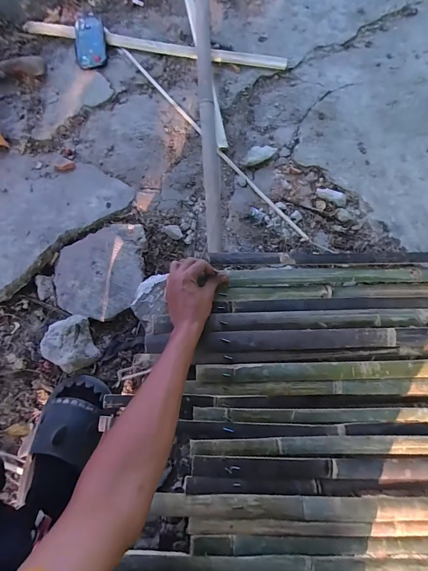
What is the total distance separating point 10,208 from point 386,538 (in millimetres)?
976

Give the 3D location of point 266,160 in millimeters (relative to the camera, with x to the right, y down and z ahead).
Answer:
(128, -306, 768)

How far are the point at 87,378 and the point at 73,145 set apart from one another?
0.601 metres

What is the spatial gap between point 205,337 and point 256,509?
296 mm

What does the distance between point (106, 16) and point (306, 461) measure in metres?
1.321

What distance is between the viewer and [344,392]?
568 mm

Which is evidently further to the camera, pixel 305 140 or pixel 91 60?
pixel 91 60

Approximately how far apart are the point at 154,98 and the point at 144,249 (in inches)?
18.46

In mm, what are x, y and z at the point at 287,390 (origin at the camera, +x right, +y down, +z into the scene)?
(133, 189, 566)

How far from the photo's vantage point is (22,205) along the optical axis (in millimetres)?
733

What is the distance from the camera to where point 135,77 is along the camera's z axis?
2.914 feet

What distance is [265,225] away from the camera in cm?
72.4

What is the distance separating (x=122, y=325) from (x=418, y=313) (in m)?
0.582

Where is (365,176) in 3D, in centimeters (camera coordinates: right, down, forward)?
(36.2, -26.1, 75.1)

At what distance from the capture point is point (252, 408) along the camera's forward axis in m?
0.559

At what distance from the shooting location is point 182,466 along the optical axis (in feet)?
1.943

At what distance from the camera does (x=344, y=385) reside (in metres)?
0.567

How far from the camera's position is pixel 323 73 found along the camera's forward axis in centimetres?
86.8

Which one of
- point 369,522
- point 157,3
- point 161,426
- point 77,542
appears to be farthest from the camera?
point 157,3

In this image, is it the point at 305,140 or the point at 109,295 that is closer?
the point at 109,295

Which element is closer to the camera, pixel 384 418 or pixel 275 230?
pixel 384 418

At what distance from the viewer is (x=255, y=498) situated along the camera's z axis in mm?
528

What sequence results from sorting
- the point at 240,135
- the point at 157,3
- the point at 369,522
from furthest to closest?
the point at 157,3 → the point at 240,135 → the point at 369,522
